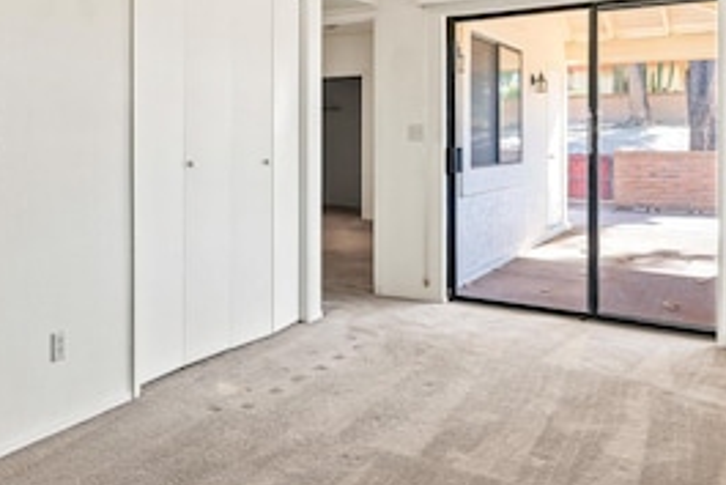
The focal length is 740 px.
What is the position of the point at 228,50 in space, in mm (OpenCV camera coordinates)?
(-755, -1081, 3980)

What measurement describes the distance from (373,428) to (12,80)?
206 centimetres

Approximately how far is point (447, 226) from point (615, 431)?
2359mm

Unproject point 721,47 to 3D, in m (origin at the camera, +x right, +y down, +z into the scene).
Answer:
(2.03, -1.18, 4.72)

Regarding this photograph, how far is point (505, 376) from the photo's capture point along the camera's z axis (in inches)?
163

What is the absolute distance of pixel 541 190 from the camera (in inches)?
308

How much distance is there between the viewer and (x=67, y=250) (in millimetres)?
2931

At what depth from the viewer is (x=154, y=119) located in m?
3.43

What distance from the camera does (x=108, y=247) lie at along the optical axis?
3.16 metres

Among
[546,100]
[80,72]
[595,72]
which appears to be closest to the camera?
[80,72]

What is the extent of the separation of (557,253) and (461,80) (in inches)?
98.9

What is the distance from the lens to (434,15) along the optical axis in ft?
17.7

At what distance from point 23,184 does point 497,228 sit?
15.5 feet

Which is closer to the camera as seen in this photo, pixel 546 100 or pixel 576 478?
pixel 576 478

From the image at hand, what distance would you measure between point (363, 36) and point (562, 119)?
291 cm

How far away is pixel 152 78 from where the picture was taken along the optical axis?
3.38 meters

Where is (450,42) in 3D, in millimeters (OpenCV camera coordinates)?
(613, -1493, 5508)

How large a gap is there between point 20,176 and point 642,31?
16.9ft

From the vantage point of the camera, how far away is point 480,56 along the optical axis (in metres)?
6.06

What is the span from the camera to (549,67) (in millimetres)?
7549

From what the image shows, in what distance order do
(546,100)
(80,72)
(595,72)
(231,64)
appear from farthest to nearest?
1. (546,100)
2. (595,72)
3. (231,64)
4. (80,72)

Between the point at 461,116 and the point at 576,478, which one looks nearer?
the point at 576,478

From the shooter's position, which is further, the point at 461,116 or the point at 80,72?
the point at 461,116
